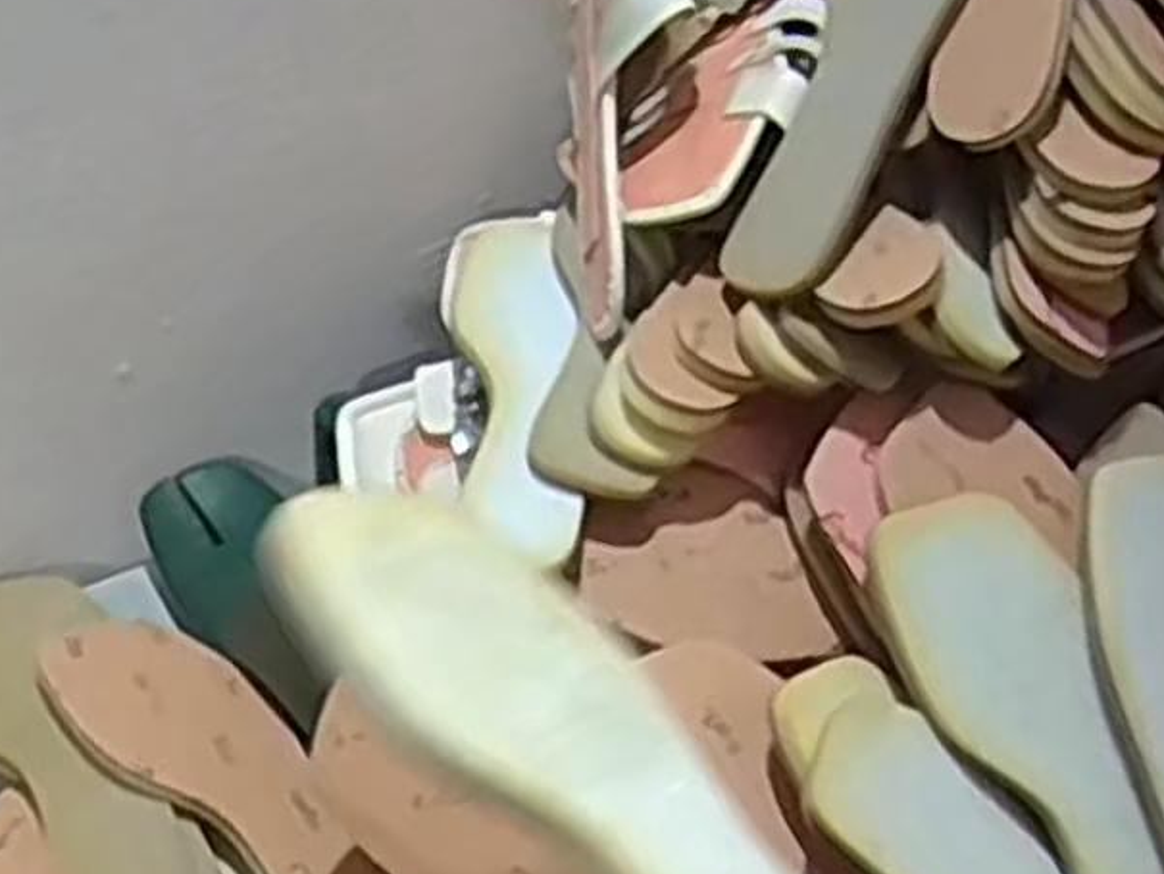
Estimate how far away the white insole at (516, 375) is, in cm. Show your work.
Edge pixels: (503, 218), (545, 567)
Physical size ≈ 16.0 cm
Apparent size = √((545 − 503)² + (567 − 218)²) = 352 px
Focal length ≈ 1540 px
Distance = focal length × physical size ÷ apparent size = 1540 × 16.0 ÷ 352 = 70.0 cm
